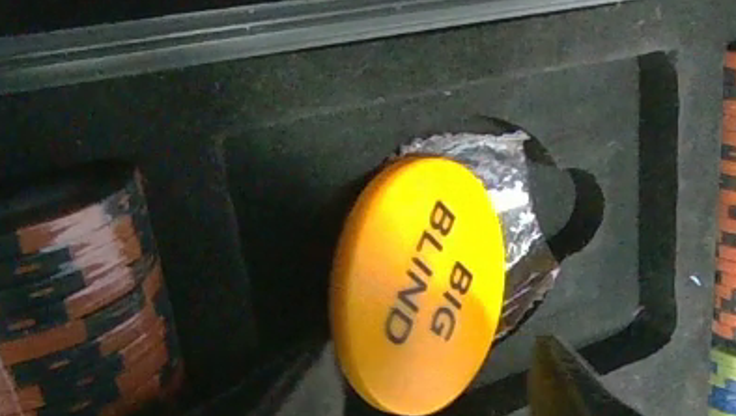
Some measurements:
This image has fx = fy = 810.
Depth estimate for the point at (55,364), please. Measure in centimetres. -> Around 10.4 centimetres
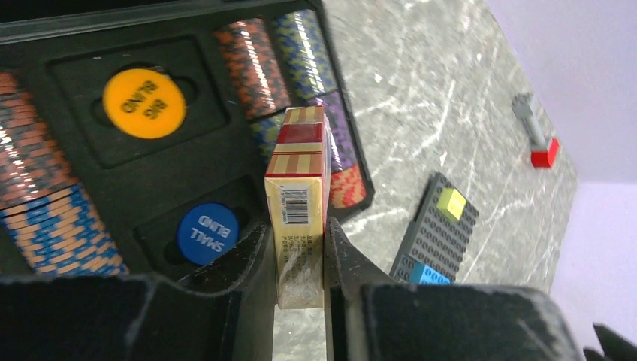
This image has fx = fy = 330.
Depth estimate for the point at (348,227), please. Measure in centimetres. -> Around 39.1 centimetres
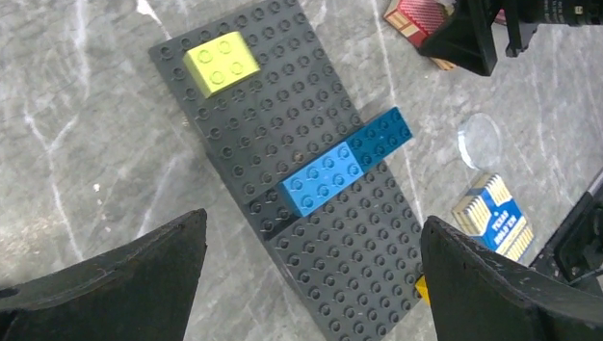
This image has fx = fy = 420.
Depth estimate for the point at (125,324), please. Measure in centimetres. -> Around 9.4 centimetres
